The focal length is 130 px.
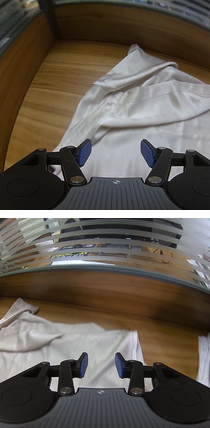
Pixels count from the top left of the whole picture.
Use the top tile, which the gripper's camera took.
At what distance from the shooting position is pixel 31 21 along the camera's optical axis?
0.227m

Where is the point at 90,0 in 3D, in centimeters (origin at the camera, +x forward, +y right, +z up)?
(23.1, -4.3, 24.1)

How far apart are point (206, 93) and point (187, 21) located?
181mm

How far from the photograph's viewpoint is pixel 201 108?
240 mm

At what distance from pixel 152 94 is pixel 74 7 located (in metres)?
0.277

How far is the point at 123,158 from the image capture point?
210 mm

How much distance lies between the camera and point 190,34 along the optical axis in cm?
24.0

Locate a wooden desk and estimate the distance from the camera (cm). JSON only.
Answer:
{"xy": [51, 85], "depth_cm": 29.6}

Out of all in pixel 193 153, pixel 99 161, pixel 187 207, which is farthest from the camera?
pixel 99 161

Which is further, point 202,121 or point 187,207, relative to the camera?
point 202,121

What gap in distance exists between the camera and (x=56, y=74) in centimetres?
30.8

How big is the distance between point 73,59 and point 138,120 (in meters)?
0.225

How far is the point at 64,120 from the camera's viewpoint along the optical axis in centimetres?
26.2

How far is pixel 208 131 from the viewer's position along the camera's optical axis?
21.8 centimetres

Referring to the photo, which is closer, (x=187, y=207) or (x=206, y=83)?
(x=187, y=207)

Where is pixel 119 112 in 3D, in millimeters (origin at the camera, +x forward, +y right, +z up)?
(245, 28, -14)

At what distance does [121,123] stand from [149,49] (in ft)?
0.754

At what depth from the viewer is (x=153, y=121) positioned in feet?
0.767
